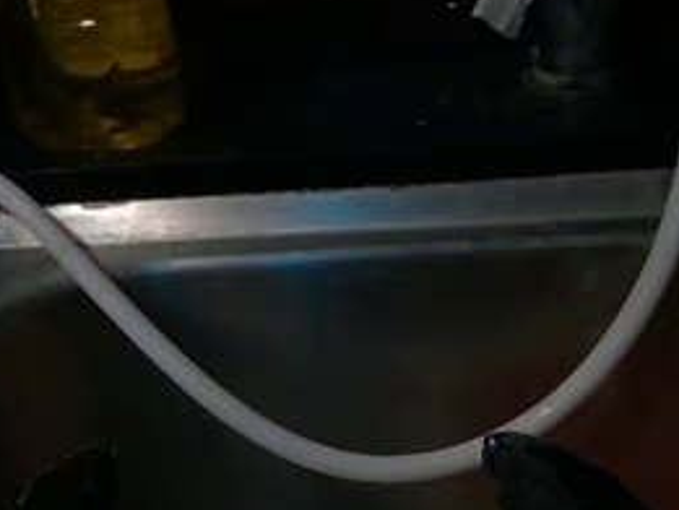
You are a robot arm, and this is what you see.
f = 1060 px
(1) Which has the larger distance to the camera, the spot at pixel 589,360 or the spot at pixel 498,456? Tell me briefly.
Solution: The spot at pixel 589,360 is further away.
(2) depth from camera for the spot at pixel 162,297
Tell me briefly.
Solution: 42.8 centimetres, roughly.
(3) From the spot at pixel 589,360, how far is the spot at pixel 552,66? Tell me briefly.
Solution: Estimated: 12.0 centimetres.
(4) Quick one: depth of the spot at pixel 461,339? Tell me briefly.
Solution: I'd estimate 43.0 centimetres.
(5) What depth does the camera see the spot at pixel 479,66 at? Tell me briefly.
Solution: It's 47.0 centimetres away.
(6) Estimate how far from the lens the spot at pixel 552,66 is. Tell me briefly.
Solution: The camera is 44.3 centimetres from the spot at pixel 552,66.
(7) please estimate depth for the spot at pixel 316,389
Tell me briefly.
Solution: I'd say 44.4 centimetres.
